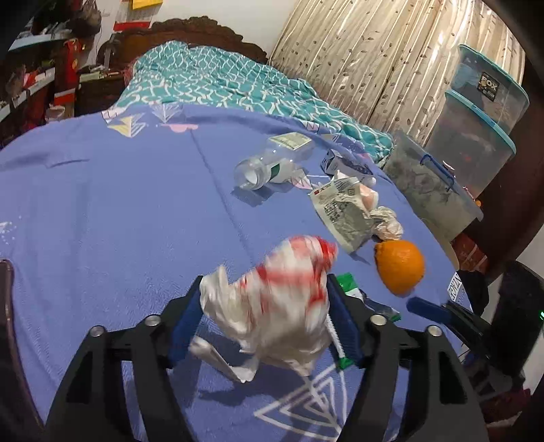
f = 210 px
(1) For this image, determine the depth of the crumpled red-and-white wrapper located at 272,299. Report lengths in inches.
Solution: roughly 3.4 inches
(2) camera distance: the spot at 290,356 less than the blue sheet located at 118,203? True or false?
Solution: true
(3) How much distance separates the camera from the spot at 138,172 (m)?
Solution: roughly 0.229 metres
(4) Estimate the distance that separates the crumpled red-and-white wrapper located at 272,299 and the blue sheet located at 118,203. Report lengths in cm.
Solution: roughly 19.9 centimetres
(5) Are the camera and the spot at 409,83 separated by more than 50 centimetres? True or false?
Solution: true
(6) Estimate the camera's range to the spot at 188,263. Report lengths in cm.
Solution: roughly 17.2 centimetres
